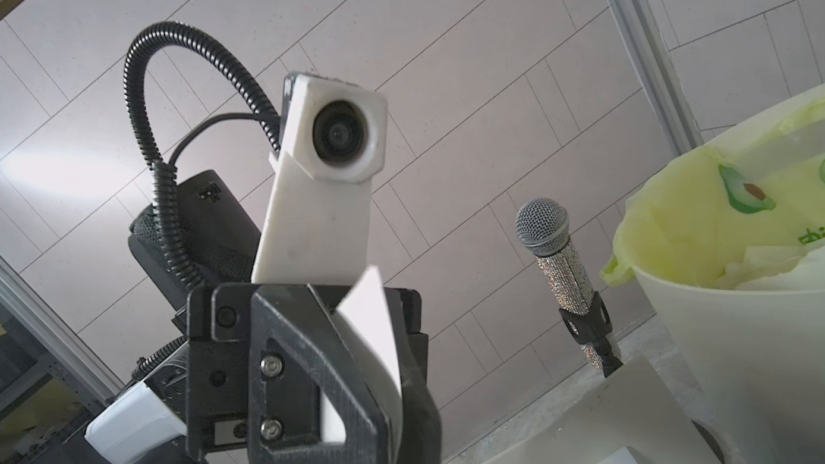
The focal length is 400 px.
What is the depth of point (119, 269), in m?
0.677
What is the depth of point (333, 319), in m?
0.128
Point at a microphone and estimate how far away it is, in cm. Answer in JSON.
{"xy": [542, 216], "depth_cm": 39.2}
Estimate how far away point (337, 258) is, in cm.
18.3
